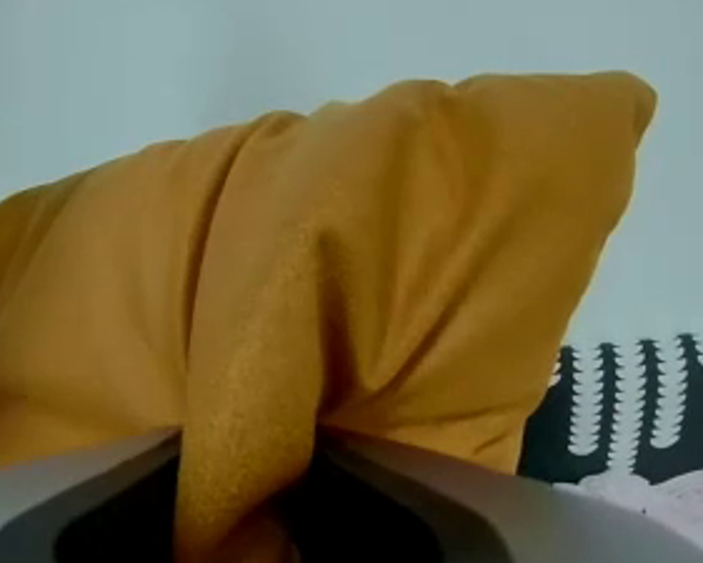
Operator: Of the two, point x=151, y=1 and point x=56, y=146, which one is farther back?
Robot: point x=56, y=146
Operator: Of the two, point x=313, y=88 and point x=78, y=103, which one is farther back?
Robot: point x=78, y=103
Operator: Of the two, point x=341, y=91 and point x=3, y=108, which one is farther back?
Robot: point x=3, y=108
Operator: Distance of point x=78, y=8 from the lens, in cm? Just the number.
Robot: 63.2
